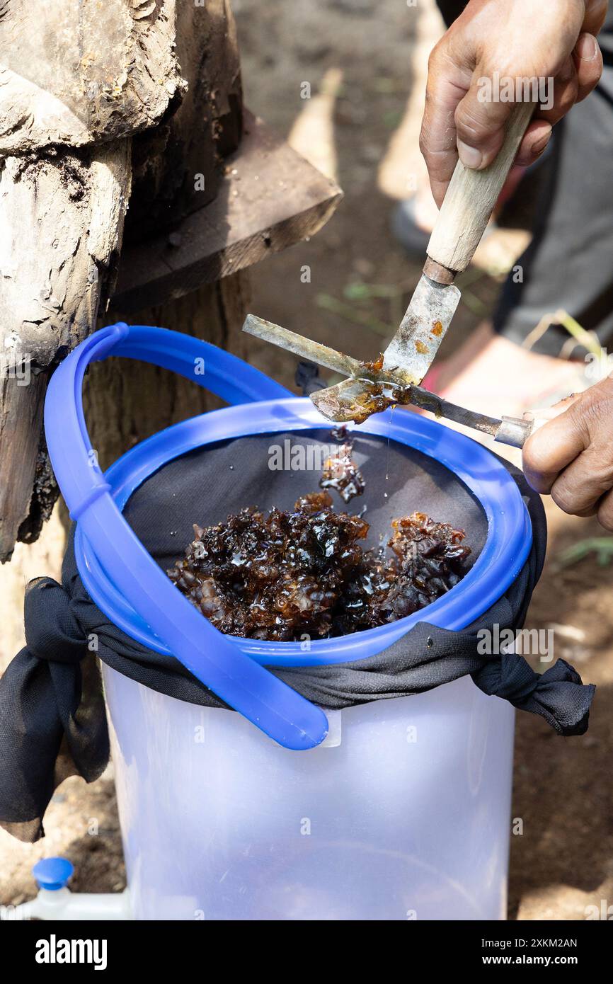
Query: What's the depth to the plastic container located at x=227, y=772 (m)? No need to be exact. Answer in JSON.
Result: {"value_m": 0.81}
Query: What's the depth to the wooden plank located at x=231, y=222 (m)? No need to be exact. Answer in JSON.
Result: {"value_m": 1.01}
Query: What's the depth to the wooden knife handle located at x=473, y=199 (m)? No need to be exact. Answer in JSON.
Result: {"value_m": 0.85}
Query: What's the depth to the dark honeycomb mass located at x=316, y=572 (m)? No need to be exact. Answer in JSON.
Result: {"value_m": 0.87}
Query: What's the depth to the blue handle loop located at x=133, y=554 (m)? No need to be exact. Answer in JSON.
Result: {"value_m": 0.74}
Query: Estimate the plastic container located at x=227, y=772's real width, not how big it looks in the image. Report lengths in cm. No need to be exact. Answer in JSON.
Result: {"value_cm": 26}
